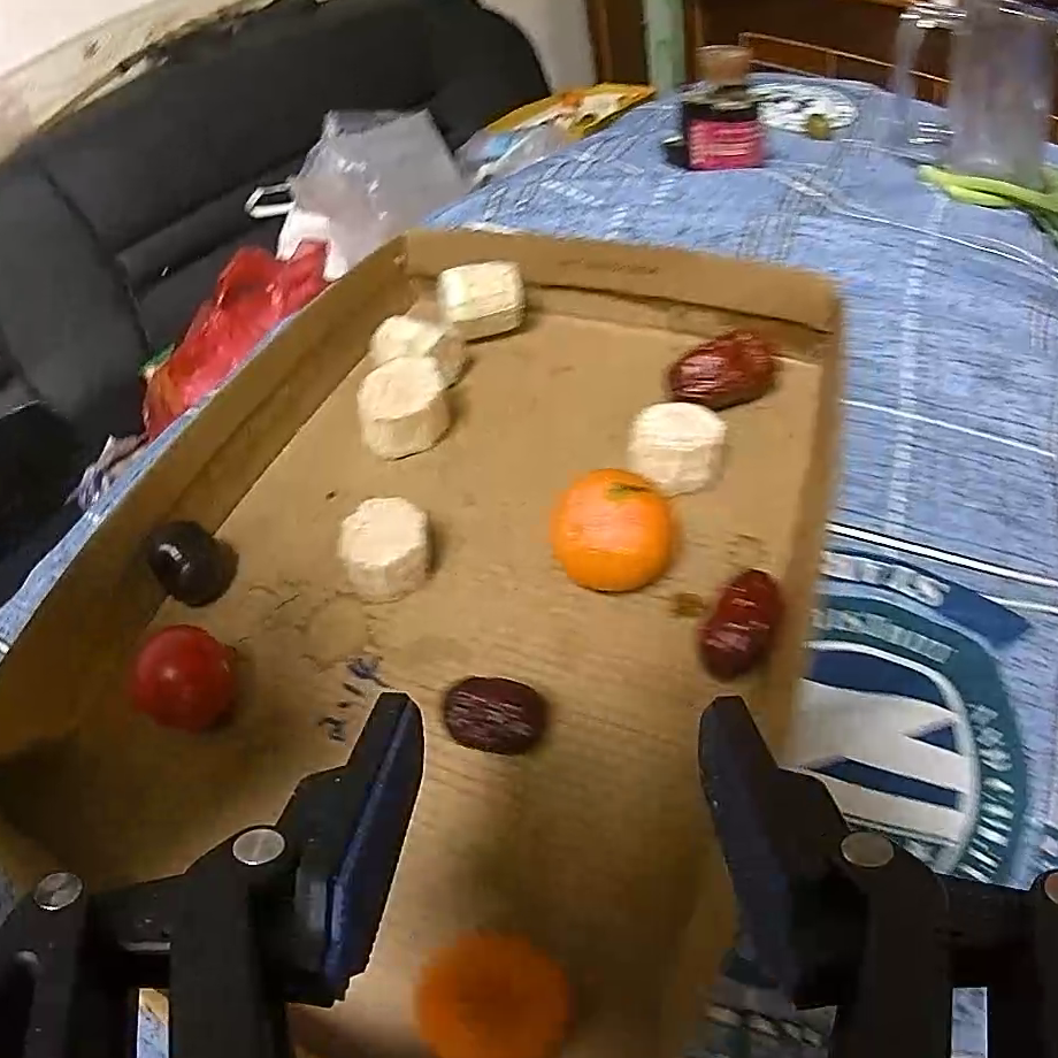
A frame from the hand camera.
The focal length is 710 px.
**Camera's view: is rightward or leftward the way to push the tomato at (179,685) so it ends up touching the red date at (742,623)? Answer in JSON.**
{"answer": "rightward"}

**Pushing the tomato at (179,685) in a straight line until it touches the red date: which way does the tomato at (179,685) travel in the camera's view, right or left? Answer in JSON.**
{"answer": "right"}

